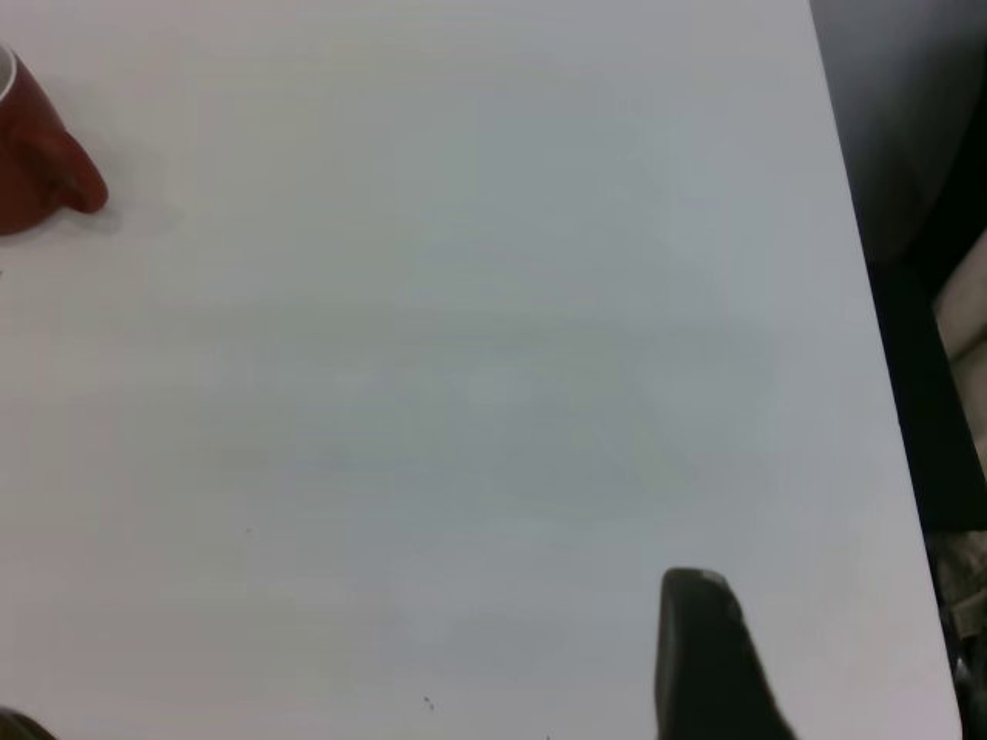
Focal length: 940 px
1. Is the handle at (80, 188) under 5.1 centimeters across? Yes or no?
Yes.
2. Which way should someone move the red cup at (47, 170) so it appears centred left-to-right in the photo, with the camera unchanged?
Right.
